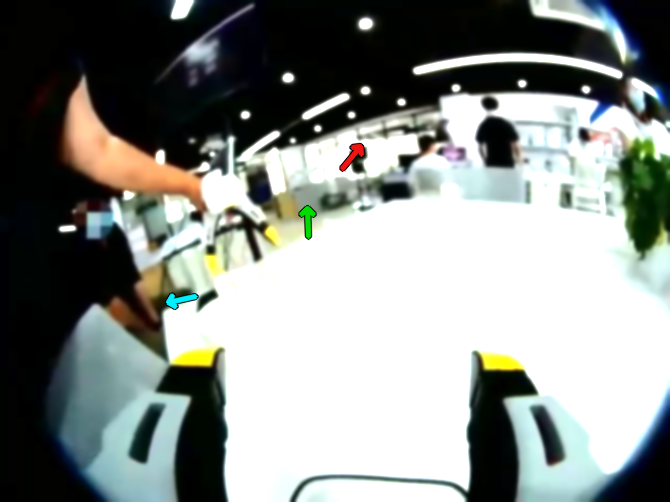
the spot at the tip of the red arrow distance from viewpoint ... 4.32 metres
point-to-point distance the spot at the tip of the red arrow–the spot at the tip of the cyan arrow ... 4.48 metres
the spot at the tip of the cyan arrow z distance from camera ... 0.83 metres
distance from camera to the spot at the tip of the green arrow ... 5.30 metres
